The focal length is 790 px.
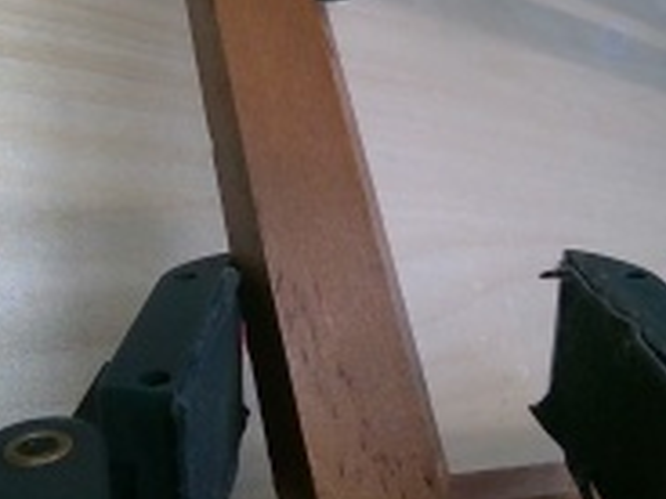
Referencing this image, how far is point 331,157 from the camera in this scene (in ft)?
0.33

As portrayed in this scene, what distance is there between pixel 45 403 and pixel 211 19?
2.42 inches

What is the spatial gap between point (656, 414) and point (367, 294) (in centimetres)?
3.5

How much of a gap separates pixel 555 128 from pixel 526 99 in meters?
0.01

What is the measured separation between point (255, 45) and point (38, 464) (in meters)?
0.06

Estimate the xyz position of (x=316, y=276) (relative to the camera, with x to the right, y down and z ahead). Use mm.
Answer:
(-2, 3, 92)

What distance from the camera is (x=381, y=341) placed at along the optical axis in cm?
9.2

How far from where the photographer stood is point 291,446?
83 mm

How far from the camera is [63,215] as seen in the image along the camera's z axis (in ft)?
0.44

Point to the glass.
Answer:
(660, 150)

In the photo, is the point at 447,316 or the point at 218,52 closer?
the point at 218,52

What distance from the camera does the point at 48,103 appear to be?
14.3 centimetres

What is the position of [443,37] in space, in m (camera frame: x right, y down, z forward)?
(0.031, -0.059, 0.221)

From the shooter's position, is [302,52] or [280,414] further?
[302,52]

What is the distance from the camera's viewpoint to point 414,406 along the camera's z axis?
0.09m

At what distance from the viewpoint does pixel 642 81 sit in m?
0.28

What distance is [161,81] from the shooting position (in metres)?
0.16

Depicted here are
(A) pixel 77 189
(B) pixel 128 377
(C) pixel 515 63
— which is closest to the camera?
(B) pixel 128 377
